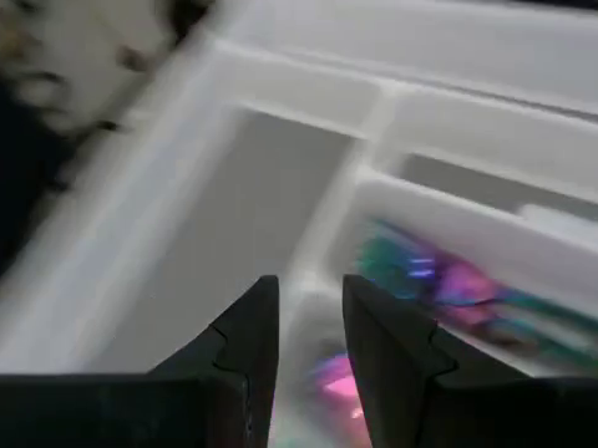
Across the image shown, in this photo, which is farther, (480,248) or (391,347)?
(480,248)

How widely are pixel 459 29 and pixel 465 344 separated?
205mm

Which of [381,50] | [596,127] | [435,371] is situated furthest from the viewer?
[381,50]

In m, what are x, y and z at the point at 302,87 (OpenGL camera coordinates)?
(0.002, 0.087, -0.257)

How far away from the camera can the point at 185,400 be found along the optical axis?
34mm

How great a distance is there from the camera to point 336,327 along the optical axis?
0.177 m

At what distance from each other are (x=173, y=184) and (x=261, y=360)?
0.210 meters

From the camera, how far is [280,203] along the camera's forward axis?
0.252m

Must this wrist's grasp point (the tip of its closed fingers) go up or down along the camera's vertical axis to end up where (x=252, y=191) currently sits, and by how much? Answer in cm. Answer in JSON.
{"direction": "up", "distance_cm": 4.1}

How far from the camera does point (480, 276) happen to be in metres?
0.206

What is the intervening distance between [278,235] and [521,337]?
13.6 cm

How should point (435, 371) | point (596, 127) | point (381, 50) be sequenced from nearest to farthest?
1. point (435, 371)
2. point (596, 127)
3. point (381, 50)

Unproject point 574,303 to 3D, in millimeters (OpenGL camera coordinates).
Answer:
(132, -38, -199)

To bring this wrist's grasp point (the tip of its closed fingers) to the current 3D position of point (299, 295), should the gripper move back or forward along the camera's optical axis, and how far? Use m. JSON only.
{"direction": "forward", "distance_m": 0.065}

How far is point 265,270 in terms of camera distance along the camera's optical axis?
23.6 centimetres

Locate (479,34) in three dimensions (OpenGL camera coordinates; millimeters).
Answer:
(95, 101, -218)

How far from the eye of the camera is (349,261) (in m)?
0.195

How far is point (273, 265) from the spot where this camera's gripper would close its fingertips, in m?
0.128

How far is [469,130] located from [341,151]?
0.246 ft

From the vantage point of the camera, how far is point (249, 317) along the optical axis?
77 mm

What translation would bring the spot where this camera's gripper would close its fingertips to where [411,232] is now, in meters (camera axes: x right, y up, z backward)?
(0.054, 0.016, -0.104)

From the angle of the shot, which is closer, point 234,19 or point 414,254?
point 414,254

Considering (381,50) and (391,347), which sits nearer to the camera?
(391,347)

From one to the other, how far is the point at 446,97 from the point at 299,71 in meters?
0.089

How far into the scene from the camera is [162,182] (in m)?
0.248

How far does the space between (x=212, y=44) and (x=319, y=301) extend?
184 millimetres

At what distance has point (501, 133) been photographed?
0.215 metres
